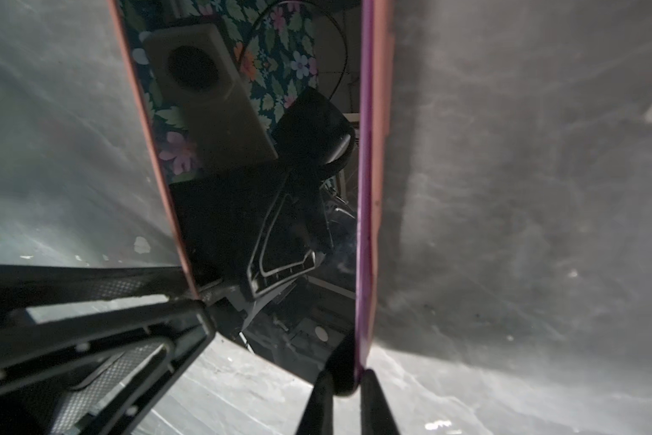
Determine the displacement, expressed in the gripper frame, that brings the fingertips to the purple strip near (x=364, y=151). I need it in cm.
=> right: 0.7 centimeters, then up: 7.0 centimeters, then forward: 1.1 centimeters
